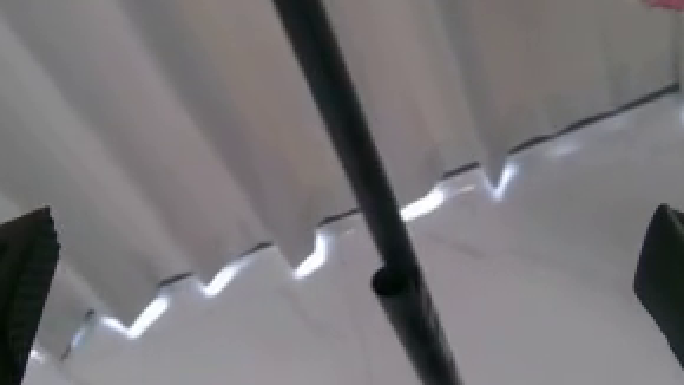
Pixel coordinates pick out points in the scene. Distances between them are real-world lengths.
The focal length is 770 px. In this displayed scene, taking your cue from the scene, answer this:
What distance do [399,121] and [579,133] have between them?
328 millimetres

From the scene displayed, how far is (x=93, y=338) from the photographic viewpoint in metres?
1.376

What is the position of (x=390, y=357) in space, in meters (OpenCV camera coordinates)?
(0.075, 0.266, 1.222)

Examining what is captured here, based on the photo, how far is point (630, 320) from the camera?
3.794 feet

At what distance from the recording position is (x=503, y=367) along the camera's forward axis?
3.821ft

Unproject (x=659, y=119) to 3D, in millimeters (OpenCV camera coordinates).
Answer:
(518, -116, 1317)

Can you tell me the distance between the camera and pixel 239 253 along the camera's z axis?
54.41 inches

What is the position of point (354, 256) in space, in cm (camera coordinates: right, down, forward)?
(2.0, 11.4, 133.9)

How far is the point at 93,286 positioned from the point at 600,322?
826mm

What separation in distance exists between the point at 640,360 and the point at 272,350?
568 mm

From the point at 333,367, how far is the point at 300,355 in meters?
0.062

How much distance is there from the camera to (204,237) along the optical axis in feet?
4.335

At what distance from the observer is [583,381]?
112.0 centimetres

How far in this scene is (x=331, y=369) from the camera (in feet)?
4.043

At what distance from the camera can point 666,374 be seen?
1.098 meters

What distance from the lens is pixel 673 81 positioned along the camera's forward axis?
1.347m
